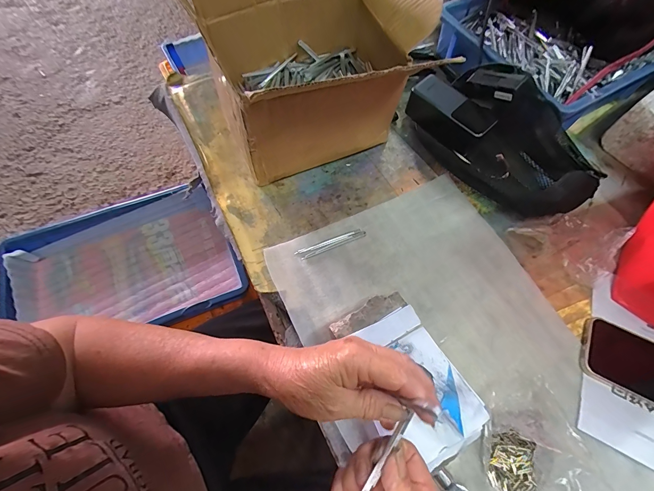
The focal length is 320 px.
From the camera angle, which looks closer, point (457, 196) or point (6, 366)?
point (6, 366)

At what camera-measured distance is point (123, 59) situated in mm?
1181

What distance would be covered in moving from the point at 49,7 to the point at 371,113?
155.6 cm

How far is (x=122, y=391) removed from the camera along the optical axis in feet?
0.862

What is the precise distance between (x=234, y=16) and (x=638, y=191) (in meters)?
0.605

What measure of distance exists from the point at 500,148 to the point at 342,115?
0.269m

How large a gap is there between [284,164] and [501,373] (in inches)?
14.47

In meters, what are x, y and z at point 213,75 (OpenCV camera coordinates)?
(-0.191, -0.285, 0.533)

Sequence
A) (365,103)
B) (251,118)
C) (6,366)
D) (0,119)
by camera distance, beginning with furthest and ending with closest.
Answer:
(0,119) > (365,103) > (251,118) > (6,366)

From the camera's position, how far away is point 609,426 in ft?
1.116

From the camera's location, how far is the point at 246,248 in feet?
1.354

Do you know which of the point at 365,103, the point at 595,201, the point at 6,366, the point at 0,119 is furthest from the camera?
the point at 0,119

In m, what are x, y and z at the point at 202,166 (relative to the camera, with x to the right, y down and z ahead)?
(-0.188, -0.119, 0.479)

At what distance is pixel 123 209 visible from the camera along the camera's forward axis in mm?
660

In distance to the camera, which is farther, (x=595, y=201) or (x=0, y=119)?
(x=0, y=119)

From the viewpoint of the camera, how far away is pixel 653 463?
1.078 feet

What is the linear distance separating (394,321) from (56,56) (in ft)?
5.123

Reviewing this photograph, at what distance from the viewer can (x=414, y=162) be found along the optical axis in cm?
48.9

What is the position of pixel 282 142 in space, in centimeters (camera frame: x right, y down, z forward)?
(-5.4, -12.6, 39.0)

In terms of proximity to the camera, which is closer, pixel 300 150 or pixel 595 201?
pixel 300 150

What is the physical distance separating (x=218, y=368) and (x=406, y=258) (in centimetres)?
26.9

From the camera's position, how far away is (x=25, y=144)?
3.391 ft

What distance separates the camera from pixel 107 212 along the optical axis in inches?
25.72
